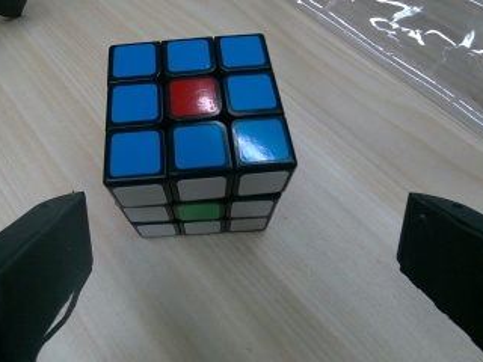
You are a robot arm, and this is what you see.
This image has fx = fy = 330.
How wide does the hand have to open to take the puzzle cube? Report lengths in centimetres. 5.5 centimetres
Guess how far the puzzle cube is from the lens. Report lengths in centimetres. 9.8 centimetres
